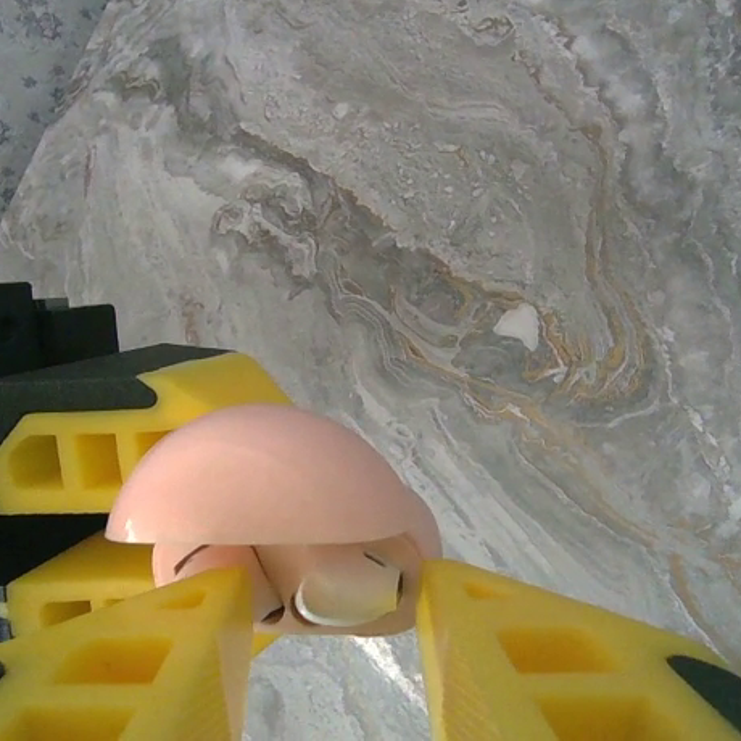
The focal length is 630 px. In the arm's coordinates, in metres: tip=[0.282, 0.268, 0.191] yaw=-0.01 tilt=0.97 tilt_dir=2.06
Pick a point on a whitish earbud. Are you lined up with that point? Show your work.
Whitish earbud: pixel (351, 590)
Where the gripper would land if lowered vertically: (334, 593)
Gap right in the picture ≈ 0.002 m
Gap up in the picture ≈ 0.000 m
Picture right, in the arm's axes = (cos(yaw), sin(yaw)) = (cos(-0.01), sin(-0.01)) = (1.000, -0.010)
Picture up, in the arm's axes = (-sin(yaw), cos(yaw)) = (0.010, 1.000)
Move = gap right × picture right + gap up × picture up = 0.002 × (1.000, -0.010) + 0.000 × (0.010, 1.000) = (0.002, 0.000) m
Goal = tip + move = (0.282, 0.268) + (0.002, 0.000) = (0.284, 0.268) m
Length of the move = √(0.002² + 0.000²) = 0.002 m
Lined up (within 0.02 m)? 0.002 < 0.02, so yes
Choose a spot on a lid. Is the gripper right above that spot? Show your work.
Lid: pixel (271, 484)
Where the gripper would land if lowered vertically: (334, 593)
Gap right in the picture ≈ 0.002 m
Gap up in the picture ≈ 0.013 m
Picture right, in the arm's axes = (cos(yaw), sin(yaw)) = (cos(-0.01), sin(-0.01)) = (1.000, -0.010)
Picture up, in the arm's axes = (-sin(yaw), cos(yaw)) = (0.010, 1.000)
Move = gap right × picture right + gap up × picture up = 0.002 × (1.000, -0.010) + 0.013 × (0.010, 1.000) = (0.002, 0.013) m
Goal = tip + move = (0.282, 0.268) + (0.002, 0.013) = (0.284, 0.281) m
Length of the move = √(0.002² + 0.013²) = 0.013 m
Lined up (within 0.02 m)? 0.013 < 0.02, so yes
